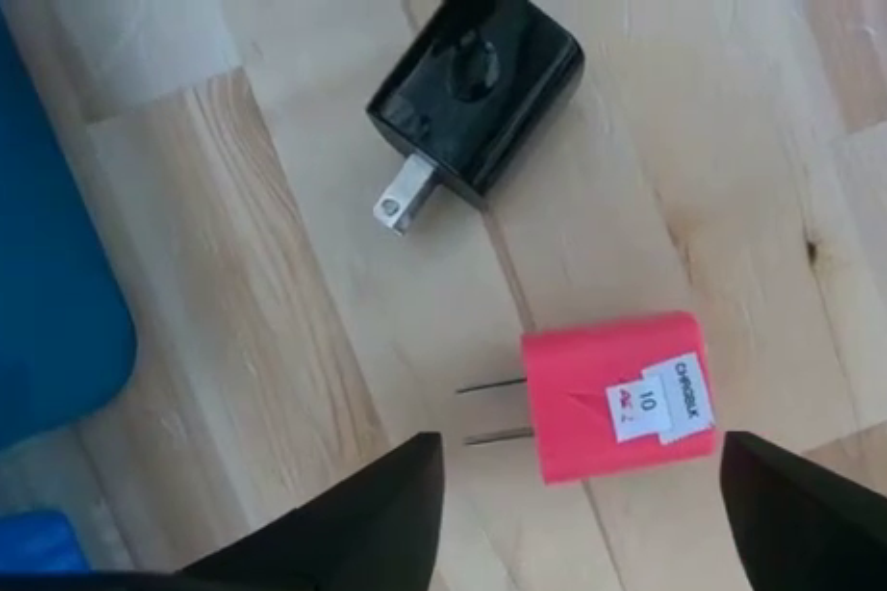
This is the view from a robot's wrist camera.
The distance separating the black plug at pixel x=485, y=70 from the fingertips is 8.2 cm.
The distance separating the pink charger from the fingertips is 2.4 cm.
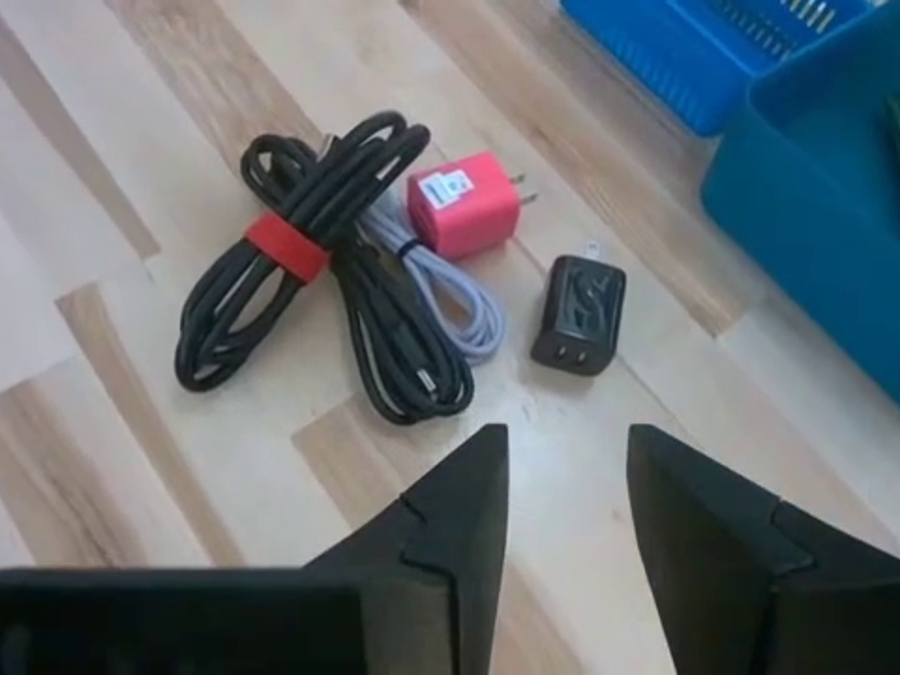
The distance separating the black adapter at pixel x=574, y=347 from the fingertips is 13.6 cm.
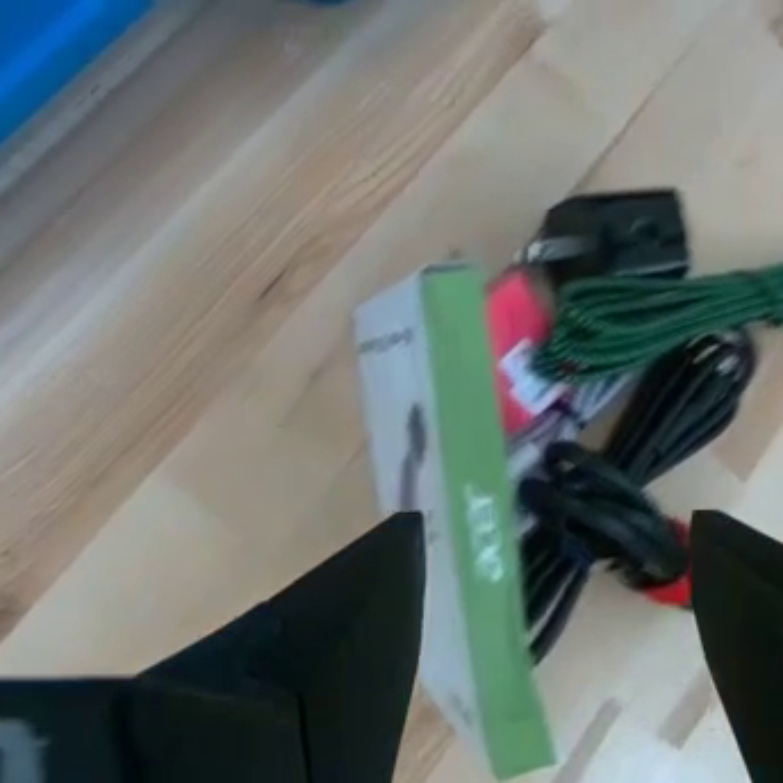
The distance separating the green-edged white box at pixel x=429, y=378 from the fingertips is 6.3 cm.
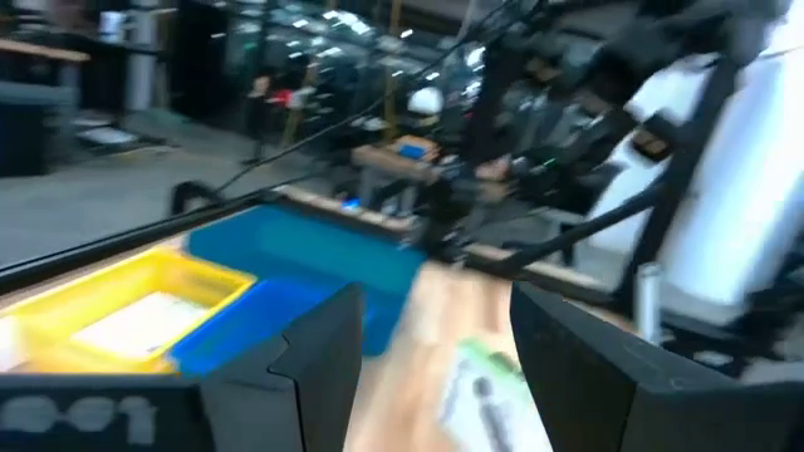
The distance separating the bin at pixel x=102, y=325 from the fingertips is 36.0 cm.
